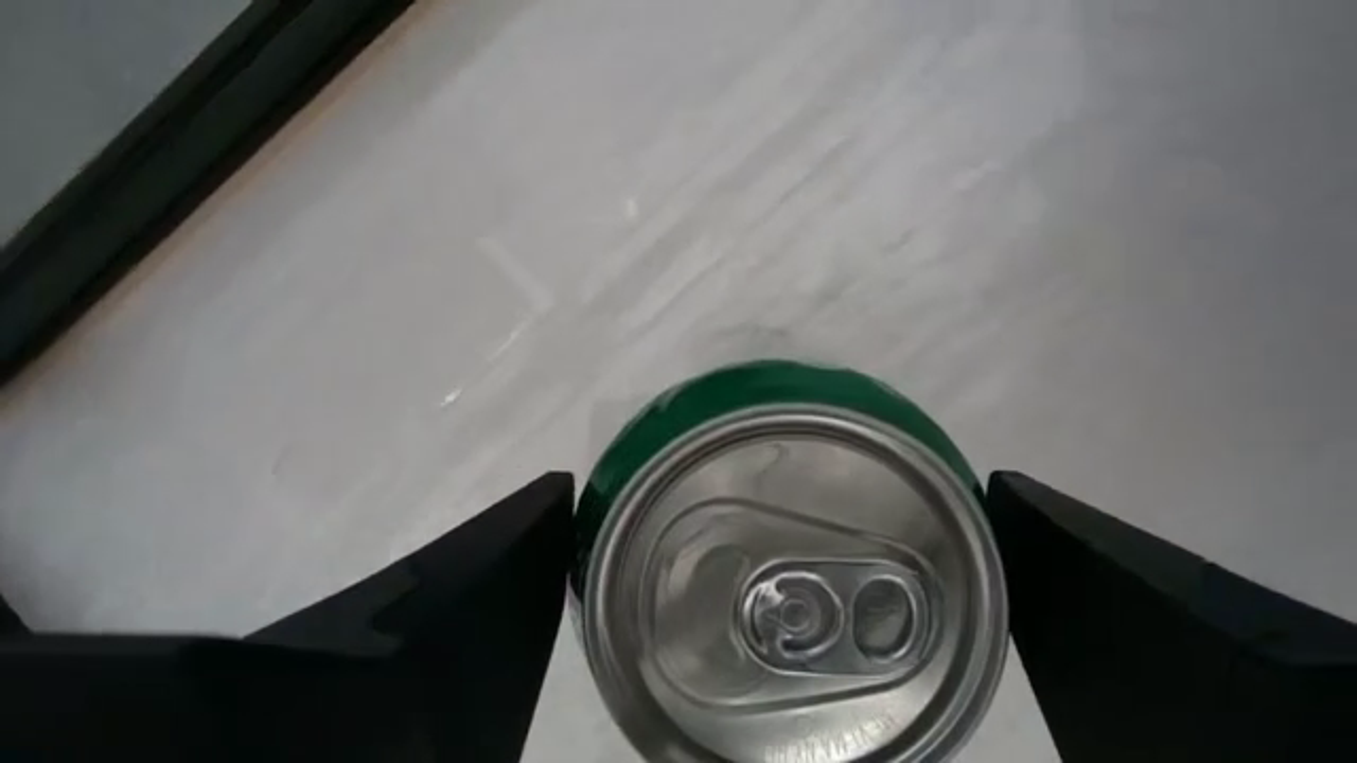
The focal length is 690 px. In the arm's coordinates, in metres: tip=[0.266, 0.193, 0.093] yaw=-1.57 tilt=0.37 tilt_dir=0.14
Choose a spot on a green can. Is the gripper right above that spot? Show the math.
Green can: pixel (796, 573)
Going straight down, the gripper lands at: (748, 507)
Gap right in the picture ≈ 0.006 m
Gap up in the picture ≈ -0.006 m
Picture right, in the arm's axes = (cos(yaw), sin(yaw)) = (cos(-1.57), sin(-1.57)) = (0.001, -1.000)
Picture up, in the arm's axes = (-sin(yaw), cos(yaw)) = (1.000, 0.001)
Move = gap right * picture right + gap up * picture up = 0.006 * (0.001, -1.000) + (-0.006) * (1.000, 0.001) = (-0.006, -0.006) m
Goal = tip + move = (0.266, 0.193) + (-0.006, -0.006) = (0.260, 0.187) m
Distance to move = sqrt((-0.006)^2 + (-0.006)^2) = 0.008 m
Lined up (within 0.02 m)? 0.008 < 0.02, so yes
